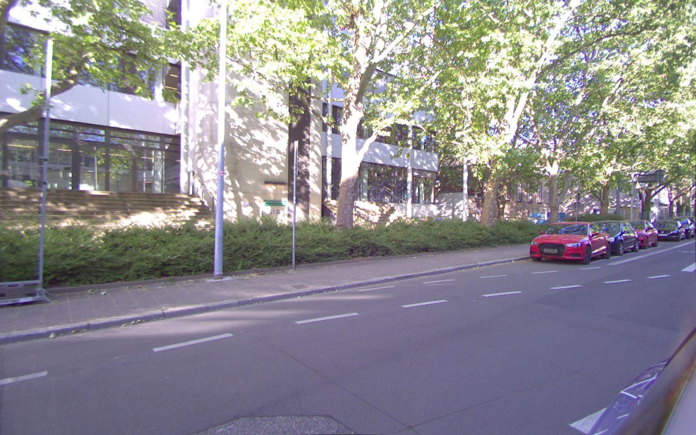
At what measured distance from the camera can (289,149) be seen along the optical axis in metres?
18.6

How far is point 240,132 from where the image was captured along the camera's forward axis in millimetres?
16889

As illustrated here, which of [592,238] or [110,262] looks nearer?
[110,262]

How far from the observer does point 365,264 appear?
1041 cm

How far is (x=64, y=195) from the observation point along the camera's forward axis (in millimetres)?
13113

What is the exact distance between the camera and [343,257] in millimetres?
10653

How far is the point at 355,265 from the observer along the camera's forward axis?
10.1 metres

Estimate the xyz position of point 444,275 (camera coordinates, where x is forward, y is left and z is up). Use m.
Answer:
(9.57, -2.70, -1.58)

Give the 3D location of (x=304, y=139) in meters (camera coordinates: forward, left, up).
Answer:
(19.22, 2.07, 3.79)

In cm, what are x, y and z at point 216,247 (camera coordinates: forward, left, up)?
(789, 277, -72)

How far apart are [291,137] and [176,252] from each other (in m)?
11.8

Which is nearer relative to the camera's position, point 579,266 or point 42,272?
point 42,272

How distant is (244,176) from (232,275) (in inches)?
375

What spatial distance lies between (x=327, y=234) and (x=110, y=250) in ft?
18.5

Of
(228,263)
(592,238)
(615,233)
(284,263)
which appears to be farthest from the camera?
(615,233)

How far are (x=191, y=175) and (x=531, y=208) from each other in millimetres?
51263

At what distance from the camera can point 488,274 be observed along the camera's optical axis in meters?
9.57

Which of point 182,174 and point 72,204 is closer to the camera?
point 72,204

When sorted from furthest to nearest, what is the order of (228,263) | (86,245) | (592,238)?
1. (592,238)
2. (228,263)
3. (86,245)

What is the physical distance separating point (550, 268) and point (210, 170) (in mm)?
13985

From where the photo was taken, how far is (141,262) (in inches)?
287

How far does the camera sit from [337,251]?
10.5m

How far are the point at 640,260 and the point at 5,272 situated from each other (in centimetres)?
1754
